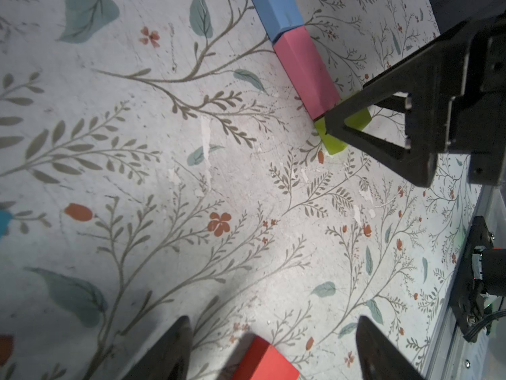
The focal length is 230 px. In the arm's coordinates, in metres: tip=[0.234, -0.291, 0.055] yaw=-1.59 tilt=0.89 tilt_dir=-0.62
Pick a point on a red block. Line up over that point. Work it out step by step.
Red block: at (261, 372)
Where the gripper would land: (232, 310)
Error right in the image ≈ 0.012 m
Error up in the image ≈ -0.027 m
Image right, in the arm's axes = (cos(yaw), sin(yaw)) = (cos(-1.59), sin(-1.59)) = (-0.019, -1.000)
Image up, in the arm's axes = (-sin(yaw), cos(yaw)) = (1.000, -0.019)
Move = error right × image right + error up × image up = 0.012 × (-0.019, -1.000) + (-0.027) × (1.000, -0.019) = (-0.027, -0.011) m
Target = tip + move = (0.234, -0.291) + (-0.027, -0.011) = (0.207, -0.302) m
Distance to move = √((-0.027)² + (-0.011)²) = 0.029 m
Lined up to begin with (within 0.02 m)? 0.029 ≥ 0.02, so no
